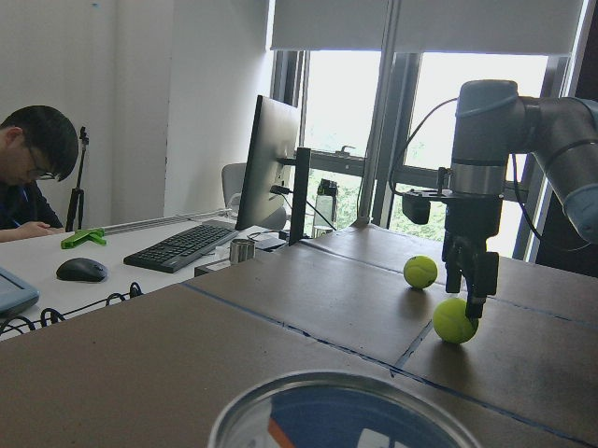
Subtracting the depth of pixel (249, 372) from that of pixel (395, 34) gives 28.6 in.
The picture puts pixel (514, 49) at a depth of 89.8 in.
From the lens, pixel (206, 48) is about 93.3 in away.
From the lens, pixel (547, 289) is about 38.1 in away.
